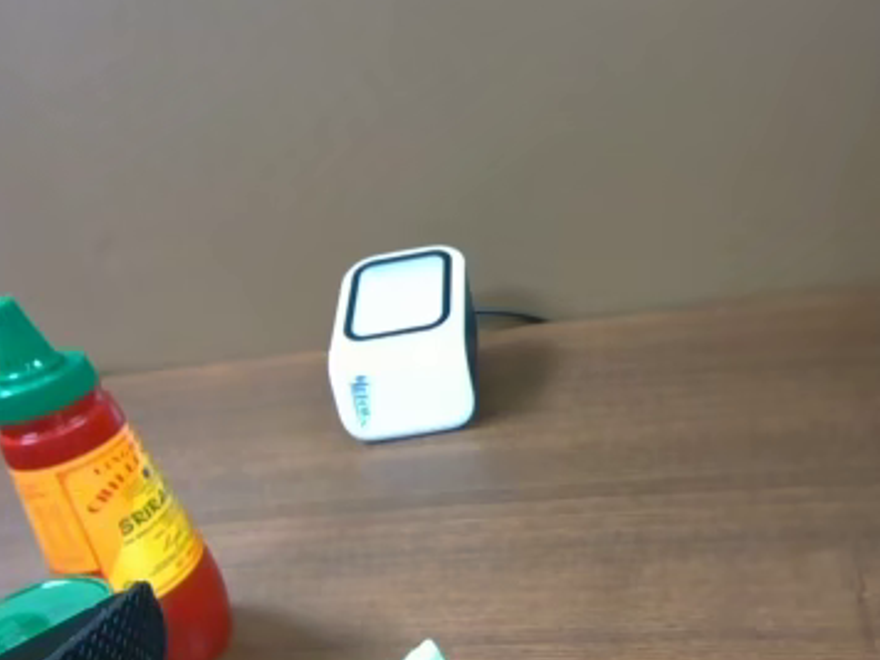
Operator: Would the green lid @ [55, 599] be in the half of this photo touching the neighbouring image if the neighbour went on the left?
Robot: yes
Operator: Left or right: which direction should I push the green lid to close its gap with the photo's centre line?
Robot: right
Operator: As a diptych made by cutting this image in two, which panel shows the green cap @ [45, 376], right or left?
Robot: left
